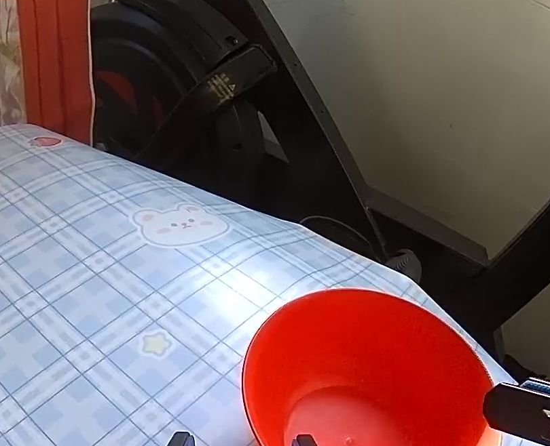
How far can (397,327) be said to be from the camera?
0.225 m

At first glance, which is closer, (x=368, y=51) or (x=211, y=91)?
(x=211, y=91)

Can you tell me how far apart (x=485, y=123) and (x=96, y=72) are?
0.614 metres

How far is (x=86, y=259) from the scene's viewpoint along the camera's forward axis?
0.299 meters

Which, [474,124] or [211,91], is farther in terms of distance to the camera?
[474,124]

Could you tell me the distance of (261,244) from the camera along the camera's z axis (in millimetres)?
350

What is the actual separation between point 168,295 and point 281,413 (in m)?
0.109

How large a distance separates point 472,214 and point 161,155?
518 mm

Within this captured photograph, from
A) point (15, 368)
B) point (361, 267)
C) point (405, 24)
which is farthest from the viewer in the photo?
point (405, 24)

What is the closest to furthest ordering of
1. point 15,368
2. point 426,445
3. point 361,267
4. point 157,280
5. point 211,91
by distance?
point 426,445 < point 15,368 < point 157,280 < point 361,267 < point 211,91

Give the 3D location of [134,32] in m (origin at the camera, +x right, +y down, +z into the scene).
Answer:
(-0.193, -0.281, 0.677)

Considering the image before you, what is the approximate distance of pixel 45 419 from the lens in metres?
0.209

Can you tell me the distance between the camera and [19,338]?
0.243m

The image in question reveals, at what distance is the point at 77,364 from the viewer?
238mm

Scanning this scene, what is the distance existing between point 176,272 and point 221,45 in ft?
1.307

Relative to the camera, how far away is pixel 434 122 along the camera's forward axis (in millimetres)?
807

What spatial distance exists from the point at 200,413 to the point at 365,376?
3.19 inches

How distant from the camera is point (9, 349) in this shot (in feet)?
0.775

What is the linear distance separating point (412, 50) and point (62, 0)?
52.9cm

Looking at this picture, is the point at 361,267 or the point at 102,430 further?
the point at 361,267

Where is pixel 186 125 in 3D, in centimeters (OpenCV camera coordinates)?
(-11.7, -13.4, 67.2)

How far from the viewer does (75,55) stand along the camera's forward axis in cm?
58.1

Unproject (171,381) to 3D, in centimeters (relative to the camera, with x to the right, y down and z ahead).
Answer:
(-5.1, 7.8, 24.0)
